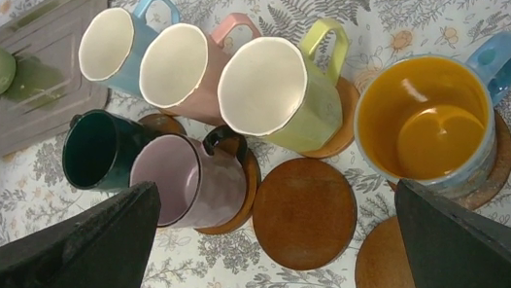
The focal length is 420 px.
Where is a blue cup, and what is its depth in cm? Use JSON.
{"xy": [119, 36], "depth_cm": 44.6}
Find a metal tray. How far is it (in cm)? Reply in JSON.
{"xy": [18, 117], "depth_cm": 70.0}
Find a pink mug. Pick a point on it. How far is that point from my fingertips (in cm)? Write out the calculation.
Where the fingertips would meet: pixel (276, 188), depth ≈ 14.9 cm
Pink mug: pixel (201, 177), depth ≈ 37.1 cm
Ahead = object depth − fingertip depth = 37.1 − 14.9 = 22.2 cm
Right of the fingertips ≈ -6.7 cm
Down from the fingertips ≈ 1.8 cm
Total distance = √(ahead² + right² + down²) = √(22.2² + (-6.7)² + 1.8²) = 23.3 cm
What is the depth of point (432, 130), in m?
0.362
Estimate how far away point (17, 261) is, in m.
0.077
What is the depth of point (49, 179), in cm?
62.9
